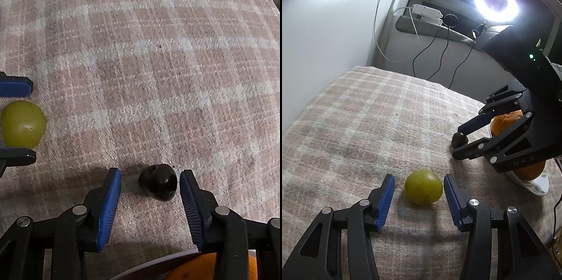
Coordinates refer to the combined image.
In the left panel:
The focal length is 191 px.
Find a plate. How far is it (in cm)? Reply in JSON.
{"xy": [122, 277], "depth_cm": 8.6}
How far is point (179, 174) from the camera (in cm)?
13.4
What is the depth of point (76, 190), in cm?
11.9
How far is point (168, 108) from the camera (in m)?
0.138
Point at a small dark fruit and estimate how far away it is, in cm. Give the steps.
Pixel: (158, 182)
Edges: (141, 171), (176, 189)
Size in pixels = sqrt((176 - 141)^2 + (189 - 171)^2) = 39 px
Physical size: about 2.5 cm
Depth = focal length * physical size / size in pixels = 191 * 2.5 / 39 = 12.2 cm
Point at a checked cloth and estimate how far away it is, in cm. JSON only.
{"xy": [163, 53], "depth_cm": 14.1}
